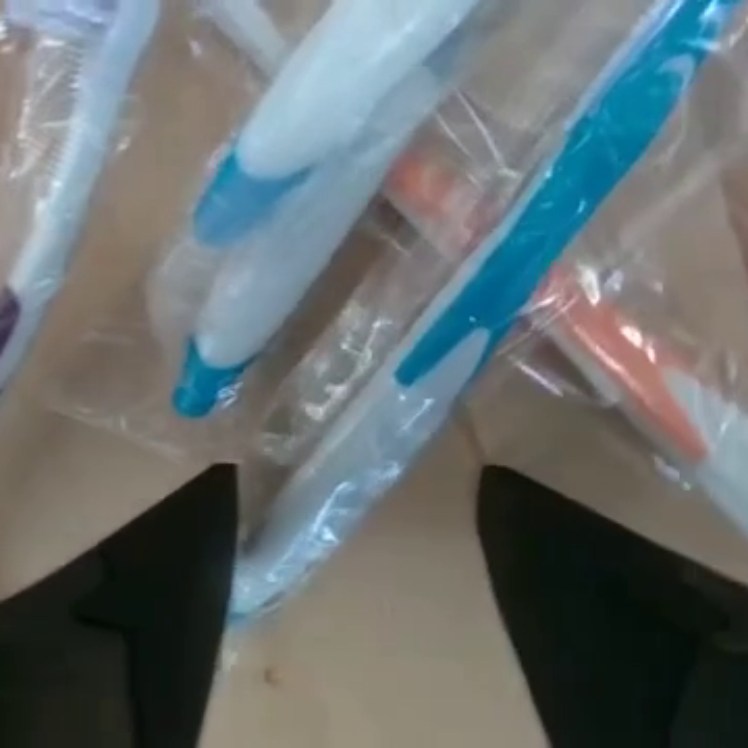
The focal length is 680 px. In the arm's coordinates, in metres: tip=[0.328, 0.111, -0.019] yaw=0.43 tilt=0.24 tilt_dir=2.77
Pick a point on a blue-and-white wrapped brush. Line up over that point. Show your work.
Blue-and-white wrapped brush: at (464, 333)
Where the gripper would land: (361, 491)
Error right in the image ≈ 0.014 m
Error up in the image ≈ 0.028 m
Image right, in the arm's axes = (cos(yaw), sin(yaw)) = (cos(0.43), sin(0.43)) = (0.909, 0.417)
Image up, in the arm's axes = (-sin(yaw), cos(yaw)) = (-0.417, 0.909)
Move = error right · image right + error up · image up = 0.014 · (0.909, 0.417) + 0.028 · (-0.417, 0.909) = (0.001, 0.031) m
New position = tip + move = (0.328, 0.111) + (0.001, 0.031) = (0.329, 0.142) m
Distance to move = √(0.001² + 0.031²) = 0.031 m
Lined up before the move (within 0.02 m)? 0.031 ≥ 0.02, so no
